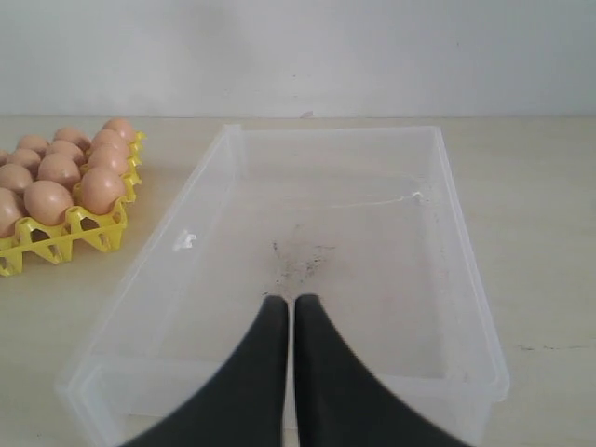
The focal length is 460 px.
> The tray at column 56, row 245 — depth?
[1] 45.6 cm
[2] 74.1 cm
1
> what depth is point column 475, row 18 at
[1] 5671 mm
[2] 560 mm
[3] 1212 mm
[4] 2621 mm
2
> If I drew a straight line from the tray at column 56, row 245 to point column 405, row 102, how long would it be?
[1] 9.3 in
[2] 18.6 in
2
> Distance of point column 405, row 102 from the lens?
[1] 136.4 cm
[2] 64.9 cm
2
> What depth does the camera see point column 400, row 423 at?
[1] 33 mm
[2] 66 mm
2
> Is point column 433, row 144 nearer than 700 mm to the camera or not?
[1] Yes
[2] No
1
